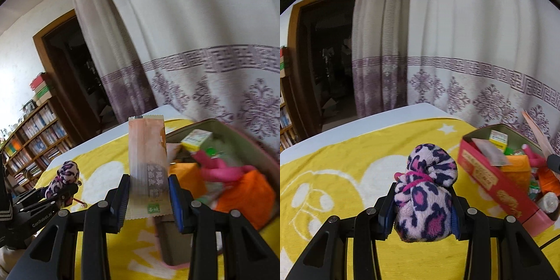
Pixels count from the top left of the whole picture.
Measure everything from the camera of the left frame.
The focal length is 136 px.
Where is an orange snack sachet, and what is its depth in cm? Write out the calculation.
Position in the image: (148, 165)
Edges: (129, 168), (168, 165)
Apparent size = sqrt((168 - 129)^2 + (168 - 165)^2) = 39 px
Real size: about 3.5 cm
Distance = focal length * real size / apparent size = 136 * 3.5 / 39 = 12.2 cm
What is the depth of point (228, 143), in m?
0.26
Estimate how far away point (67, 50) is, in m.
2.04
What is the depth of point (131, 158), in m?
0.12
